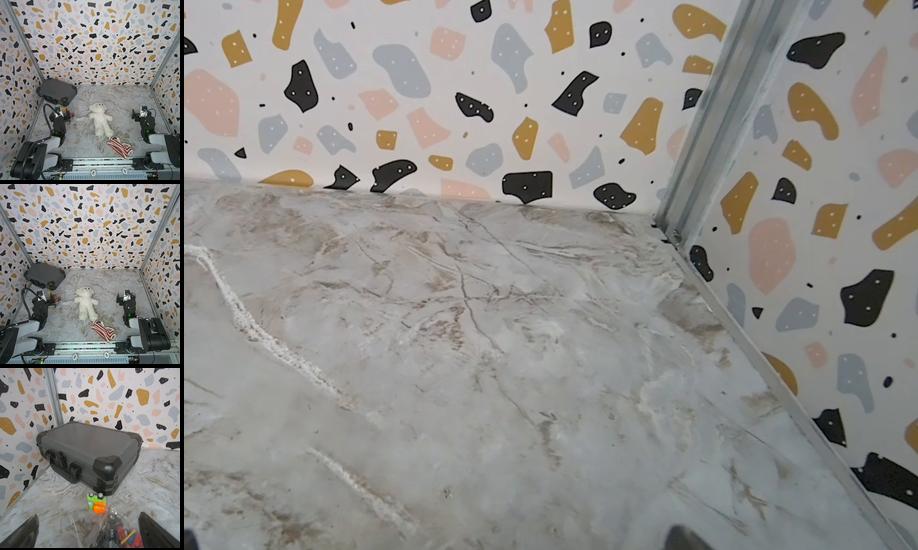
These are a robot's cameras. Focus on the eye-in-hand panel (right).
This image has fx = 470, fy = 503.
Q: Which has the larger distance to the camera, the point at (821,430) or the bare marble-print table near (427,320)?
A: The point at (821,430)
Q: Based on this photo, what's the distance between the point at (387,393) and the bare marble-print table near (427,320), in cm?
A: About 7 cm
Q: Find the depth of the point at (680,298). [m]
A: About 0.42 m
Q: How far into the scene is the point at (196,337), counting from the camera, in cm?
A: About 25 cm
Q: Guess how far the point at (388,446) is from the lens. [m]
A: About 0.24 m
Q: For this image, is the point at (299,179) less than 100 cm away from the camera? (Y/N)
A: Y
